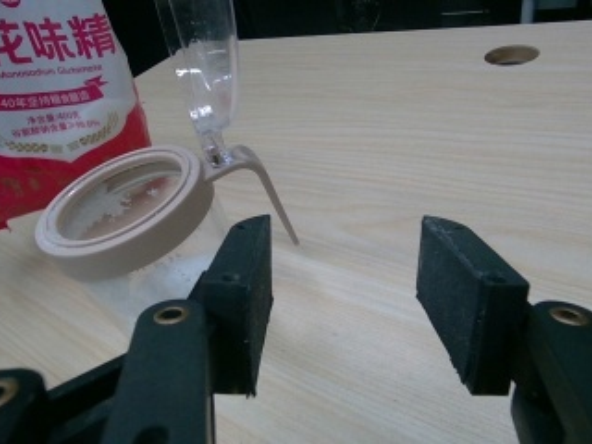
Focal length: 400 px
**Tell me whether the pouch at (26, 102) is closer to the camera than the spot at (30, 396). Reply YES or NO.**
NO

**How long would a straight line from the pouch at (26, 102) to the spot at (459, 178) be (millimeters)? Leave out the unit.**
282

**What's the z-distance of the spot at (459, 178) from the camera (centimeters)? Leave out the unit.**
27.4

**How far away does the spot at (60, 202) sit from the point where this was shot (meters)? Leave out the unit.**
0.199

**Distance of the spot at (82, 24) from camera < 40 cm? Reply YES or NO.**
YES

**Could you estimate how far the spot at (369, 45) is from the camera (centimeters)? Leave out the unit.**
50.6

